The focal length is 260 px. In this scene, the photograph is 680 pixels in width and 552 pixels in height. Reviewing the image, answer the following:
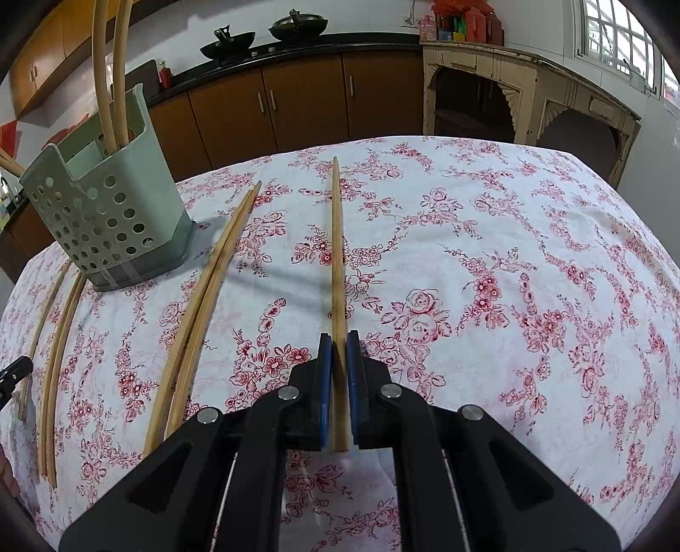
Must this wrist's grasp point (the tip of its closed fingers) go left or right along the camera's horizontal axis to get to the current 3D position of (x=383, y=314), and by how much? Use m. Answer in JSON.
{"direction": "right", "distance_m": 0.023}

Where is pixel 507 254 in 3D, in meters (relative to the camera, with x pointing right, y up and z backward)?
(0.121, 0.015, -0.162)

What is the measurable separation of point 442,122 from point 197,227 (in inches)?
45.34

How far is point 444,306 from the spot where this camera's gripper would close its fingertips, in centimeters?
6.3

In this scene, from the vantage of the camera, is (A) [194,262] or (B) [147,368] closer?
(B) [147,368]

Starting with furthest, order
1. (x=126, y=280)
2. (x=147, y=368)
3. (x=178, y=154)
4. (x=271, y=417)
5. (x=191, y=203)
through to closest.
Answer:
(x=178, y=154), (x=191, y=203), (x=126, y=280), (x=147, y=368), (x=271, y=417)

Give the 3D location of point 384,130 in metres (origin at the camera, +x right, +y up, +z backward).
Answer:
(0.239, 0.781, -1.238)

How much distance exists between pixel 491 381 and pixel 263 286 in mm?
143

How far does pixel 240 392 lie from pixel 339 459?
59 mm

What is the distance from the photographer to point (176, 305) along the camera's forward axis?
15.7 centimetres

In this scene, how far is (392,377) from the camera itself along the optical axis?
117mm

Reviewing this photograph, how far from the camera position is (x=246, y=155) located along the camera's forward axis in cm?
122.1

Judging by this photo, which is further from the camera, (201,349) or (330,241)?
(330,241)

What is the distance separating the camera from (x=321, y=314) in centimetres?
14.5

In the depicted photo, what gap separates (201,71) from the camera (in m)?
1.130

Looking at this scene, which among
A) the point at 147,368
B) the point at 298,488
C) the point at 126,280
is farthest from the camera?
the point at 126,280

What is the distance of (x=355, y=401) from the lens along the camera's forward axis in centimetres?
7.3

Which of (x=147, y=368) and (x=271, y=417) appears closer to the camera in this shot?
(x=271, y=417)

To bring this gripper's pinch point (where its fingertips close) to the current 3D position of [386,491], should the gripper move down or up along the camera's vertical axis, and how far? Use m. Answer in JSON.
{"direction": "down", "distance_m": 0.055}

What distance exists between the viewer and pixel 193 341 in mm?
135

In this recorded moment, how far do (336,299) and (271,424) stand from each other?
9.2 centimetres

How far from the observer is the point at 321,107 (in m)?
1.095

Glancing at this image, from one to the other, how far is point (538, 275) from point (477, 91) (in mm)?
1494

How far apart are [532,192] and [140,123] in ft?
1.204

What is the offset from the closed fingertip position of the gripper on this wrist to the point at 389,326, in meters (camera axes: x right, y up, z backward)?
(0.025, 0.009, -0.007)

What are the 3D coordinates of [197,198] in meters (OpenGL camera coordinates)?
(-0.157, 0.086, -0.250)

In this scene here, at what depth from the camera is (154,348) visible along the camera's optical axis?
0.442ft
